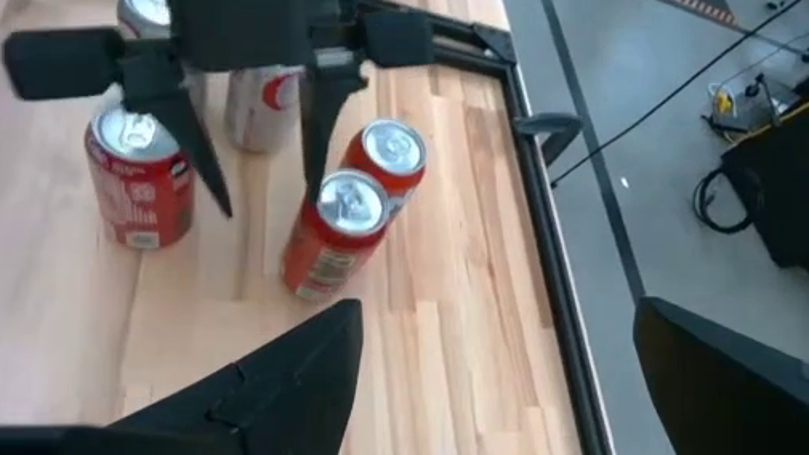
Measured against the silver can located at (144, 16), the silver-and-red can located at (386, 151) falls to the right in the image.
The way the silver-and-red can located at (386, 151) must go, vertically in the frame, to land at the silver can located at (144, 16) is up.
